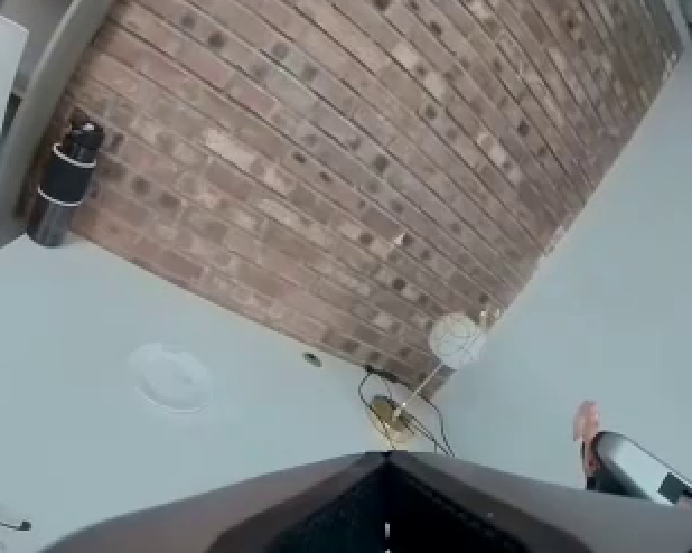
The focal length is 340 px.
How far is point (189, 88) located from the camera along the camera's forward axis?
646mm

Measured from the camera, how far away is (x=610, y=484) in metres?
0.186

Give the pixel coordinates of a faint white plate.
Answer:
[169, 377]

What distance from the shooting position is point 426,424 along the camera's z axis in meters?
1.000

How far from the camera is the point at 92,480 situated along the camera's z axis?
1.048 ft

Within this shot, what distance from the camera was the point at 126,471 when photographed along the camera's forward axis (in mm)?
358

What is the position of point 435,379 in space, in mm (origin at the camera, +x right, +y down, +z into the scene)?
(328, 384, 1189)

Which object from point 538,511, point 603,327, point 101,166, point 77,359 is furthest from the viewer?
point 603,327

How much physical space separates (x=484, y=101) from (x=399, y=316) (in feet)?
2.195

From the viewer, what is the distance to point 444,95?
0.783 metres

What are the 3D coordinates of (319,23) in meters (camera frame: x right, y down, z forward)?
(-0.069, -0.555, 0.653)

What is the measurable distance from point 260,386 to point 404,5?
0.920 metres

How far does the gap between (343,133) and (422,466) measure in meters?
0.784

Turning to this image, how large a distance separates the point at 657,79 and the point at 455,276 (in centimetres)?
119.2

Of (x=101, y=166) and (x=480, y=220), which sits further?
(x=480, y=220)

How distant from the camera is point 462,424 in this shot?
108.8cm

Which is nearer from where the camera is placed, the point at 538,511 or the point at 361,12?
the point at 538,511

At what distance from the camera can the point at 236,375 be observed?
672mm
